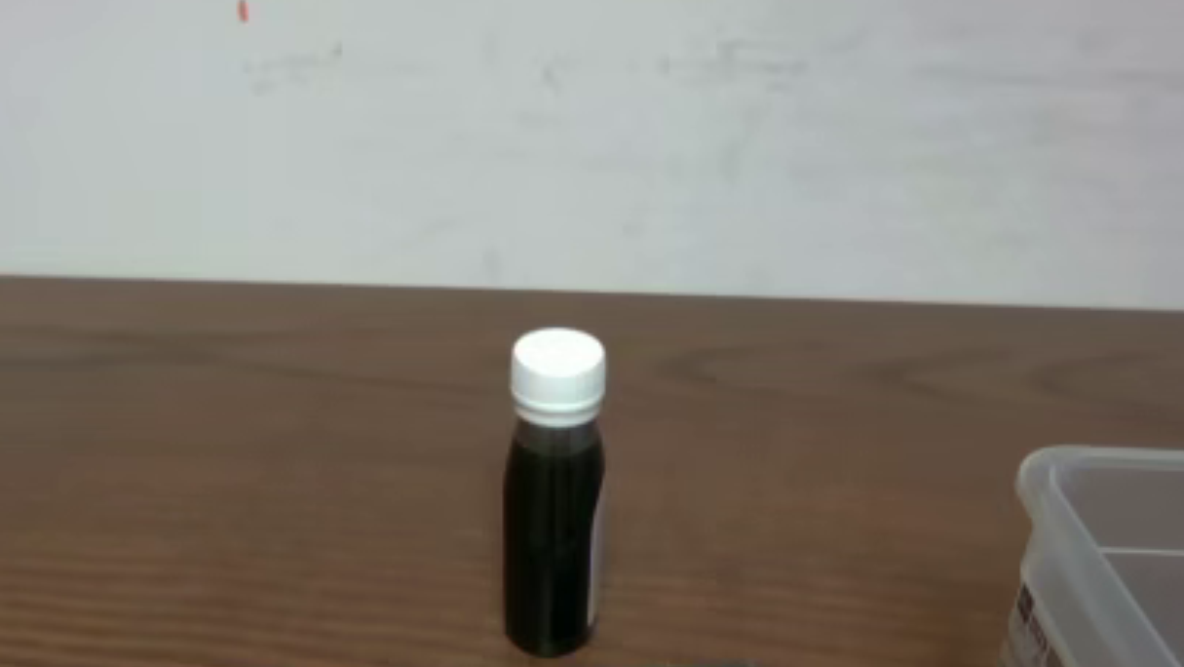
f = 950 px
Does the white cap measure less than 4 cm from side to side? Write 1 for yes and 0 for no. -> 1
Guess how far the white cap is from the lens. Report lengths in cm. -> 29.0 cm
